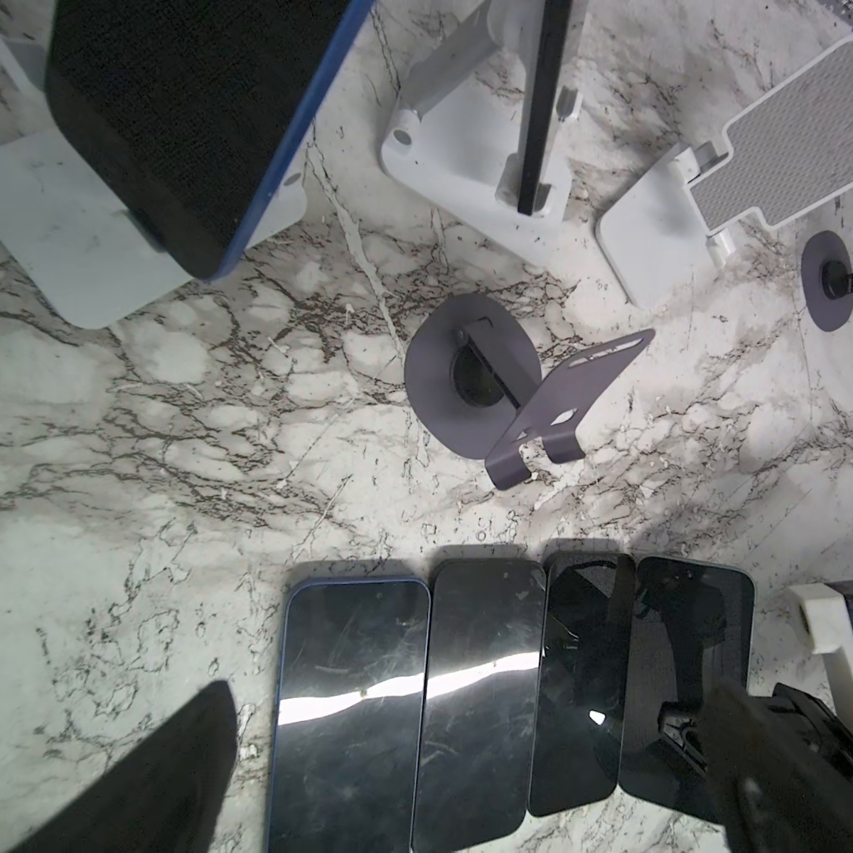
Suppose a fan blew on the white stand at (65,226) from the side that faces away from the centre of the picture. Which way would it get pushed, right or left? Right
Sweeping right in the camera image, does the gripper travel toward or away from the glossy black phone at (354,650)? Away from
If the camera swivels sideways, in which direction, left or right, is the white stand at (65,226) lost before it is ever centred? Right
Shifting the gripper to the camera's left: is that moving closer to the glossy black phone? Yes
